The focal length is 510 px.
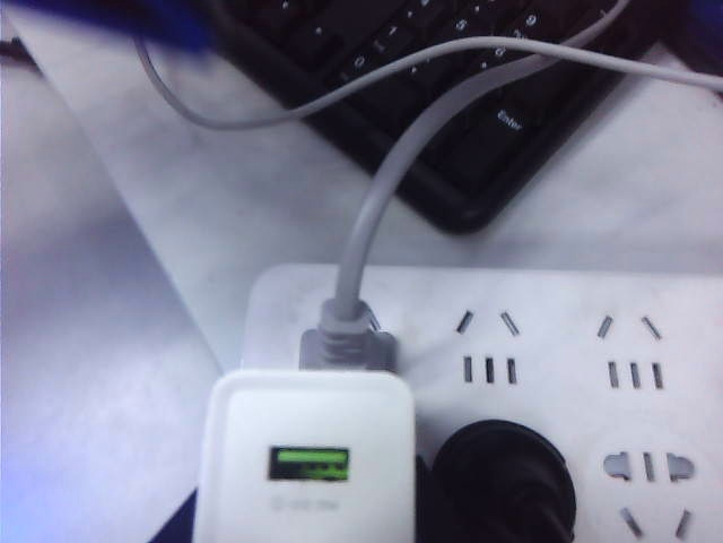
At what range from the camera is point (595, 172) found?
0.683 feet

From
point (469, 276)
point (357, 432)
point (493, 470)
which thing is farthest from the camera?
point (469, 276)

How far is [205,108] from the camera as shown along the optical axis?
22.0 centimetres

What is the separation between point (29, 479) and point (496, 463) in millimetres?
201

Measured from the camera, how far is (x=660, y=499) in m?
0.145

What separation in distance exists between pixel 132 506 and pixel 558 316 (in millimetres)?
188

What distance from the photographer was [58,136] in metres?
0.279

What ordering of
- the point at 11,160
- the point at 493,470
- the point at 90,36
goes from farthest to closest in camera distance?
the point at 11,160, the point at 90,36, the point at 493,470

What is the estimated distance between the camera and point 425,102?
0.660 feet

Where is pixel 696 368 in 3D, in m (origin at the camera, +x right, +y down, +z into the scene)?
(0.102, 0.031, 0.161)

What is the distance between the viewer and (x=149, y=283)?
0.250 meters

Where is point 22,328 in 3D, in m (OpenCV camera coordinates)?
(-0.163, 0.028, 0.243)

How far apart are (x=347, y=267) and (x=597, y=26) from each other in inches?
6.40

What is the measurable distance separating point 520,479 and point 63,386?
0.667 feet

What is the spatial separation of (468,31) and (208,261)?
5.44 inches

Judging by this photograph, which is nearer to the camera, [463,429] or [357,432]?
[357,432]

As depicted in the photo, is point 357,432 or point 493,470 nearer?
point 357,432

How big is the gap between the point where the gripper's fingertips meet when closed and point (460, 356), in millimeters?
77

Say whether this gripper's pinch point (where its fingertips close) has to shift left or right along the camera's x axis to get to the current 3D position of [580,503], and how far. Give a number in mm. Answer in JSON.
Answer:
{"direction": "right", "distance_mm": 69}

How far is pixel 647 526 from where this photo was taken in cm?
14.2

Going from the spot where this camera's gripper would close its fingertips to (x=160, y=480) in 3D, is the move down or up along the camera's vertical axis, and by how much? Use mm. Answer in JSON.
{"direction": "down", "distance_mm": 53}

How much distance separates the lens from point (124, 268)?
253mm

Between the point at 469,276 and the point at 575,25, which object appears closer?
the point at 469,276

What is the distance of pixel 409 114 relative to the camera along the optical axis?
0.199 m

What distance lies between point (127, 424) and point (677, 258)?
9.33 inches

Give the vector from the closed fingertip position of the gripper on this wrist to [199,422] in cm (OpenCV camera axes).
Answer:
(-6.6, 3.0, 13.2)

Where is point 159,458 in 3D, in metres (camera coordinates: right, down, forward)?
(-0.090, 0.082, 0.223)
